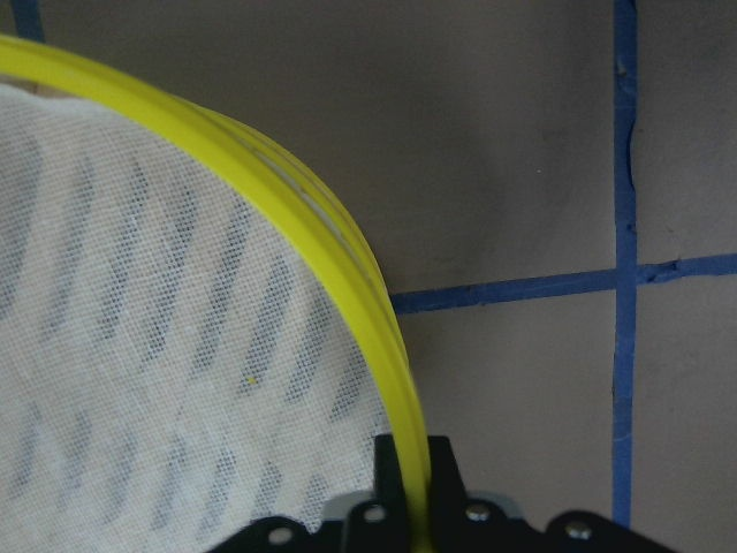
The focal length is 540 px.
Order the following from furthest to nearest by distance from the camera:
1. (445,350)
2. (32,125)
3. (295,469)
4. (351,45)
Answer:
(445,350) → (351,45) → (295,469) → (32,125)

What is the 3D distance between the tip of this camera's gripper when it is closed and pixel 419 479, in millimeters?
32

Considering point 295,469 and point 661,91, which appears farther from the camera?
point 661,91

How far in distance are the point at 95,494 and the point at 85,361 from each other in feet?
0.14

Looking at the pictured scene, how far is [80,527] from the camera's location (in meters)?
0.16

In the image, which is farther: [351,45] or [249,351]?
[351,45]

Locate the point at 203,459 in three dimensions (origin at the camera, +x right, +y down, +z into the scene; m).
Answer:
(-0.048, 0.052, 0.153)

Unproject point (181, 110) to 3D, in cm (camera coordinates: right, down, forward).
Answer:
(-3.6, -3.1, 10.1)

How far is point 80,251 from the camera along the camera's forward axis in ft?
0.46

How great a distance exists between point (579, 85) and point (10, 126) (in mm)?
205

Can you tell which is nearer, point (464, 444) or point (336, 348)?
point (336, 348)

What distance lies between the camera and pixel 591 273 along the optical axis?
0.805 feet

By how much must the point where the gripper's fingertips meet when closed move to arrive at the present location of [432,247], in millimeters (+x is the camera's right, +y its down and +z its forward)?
(15, -71, 77)

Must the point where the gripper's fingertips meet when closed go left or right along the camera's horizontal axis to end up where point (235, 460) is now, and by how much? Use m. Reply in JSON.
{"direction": "left", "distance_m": 0.050}

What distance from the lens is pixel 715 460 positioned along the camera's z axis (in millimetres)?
273

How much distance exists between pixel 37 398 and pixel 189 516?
0.05 metres

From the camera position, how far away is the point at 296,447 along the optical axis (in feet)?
0.50

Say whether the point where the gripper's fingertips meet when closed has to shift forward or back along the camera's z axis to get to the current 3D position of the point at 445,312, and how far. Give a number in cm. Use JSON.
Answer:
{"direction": "forward", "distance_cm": 8.5}

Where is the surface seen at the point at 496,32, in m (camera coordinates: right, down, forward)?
(0.051, -0.100, 0.219)

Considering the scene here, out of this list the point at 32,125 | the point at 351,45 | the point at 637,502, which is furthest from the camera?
the point at 637,502

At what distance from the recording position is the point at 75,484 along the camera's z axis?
155mm

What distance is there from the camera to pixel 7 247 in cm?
13.8

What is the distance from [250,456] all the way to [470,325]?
0.419 feet

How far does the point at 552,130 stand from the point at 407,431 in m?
0.16

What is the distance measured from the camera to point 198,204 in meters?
0.14

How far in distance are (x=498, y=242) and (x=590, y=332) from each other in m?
0.06

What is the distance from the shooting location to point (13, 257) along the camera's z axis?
13.9 cm
